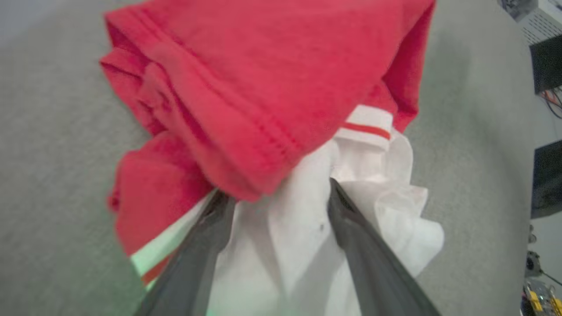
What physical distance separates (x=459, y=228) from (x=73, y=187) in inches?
11.38

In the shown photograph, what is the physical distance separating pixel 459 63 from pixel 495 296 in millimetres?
255

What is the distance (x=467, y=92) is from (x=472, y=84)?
0.071 feet

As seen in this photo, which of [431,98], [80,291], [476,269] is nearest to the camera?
[80,291]

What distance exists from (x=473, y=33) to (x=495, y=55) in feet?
0.15

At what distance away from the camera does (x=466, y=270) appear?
17.2 centimetres

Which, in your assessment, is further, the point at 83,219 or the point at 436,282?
the point at 436,282

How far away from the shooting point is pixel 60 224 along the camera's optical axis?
4.63 inches

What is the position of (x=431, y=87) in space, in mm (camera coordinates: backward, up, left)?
(-227, 70, -163)

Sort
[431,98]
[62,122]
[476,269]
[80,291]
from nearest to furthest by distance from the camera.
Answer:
1. [80,291]
2. [62,122]
3. [476,269]
4. [431,98]

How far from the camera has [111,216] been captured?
123 millimetres

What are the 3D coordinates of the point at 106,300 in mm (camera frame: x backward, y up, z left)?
(-109, -78, 91)

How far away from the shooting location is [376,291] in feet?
0.20

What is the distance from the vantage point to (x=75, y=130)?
13.8cm

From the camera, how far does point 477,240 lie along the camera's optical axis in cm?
18.5

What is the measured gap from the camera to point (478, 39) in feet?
0.97

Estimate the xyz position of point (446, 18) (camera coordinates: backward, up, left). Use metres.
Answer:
(-0.286, 0.186, -0.232)

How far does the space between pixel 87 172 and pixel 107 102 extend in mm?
51

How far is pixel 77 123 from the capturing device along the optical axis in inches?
5.52

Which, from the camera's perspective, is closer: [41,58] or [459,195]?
[41,58]

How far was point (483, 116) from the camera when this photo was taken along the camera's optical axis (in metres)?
0.24

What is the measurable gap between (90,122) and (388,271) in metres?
0.19

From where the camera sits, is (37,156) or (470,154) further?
(470,154)
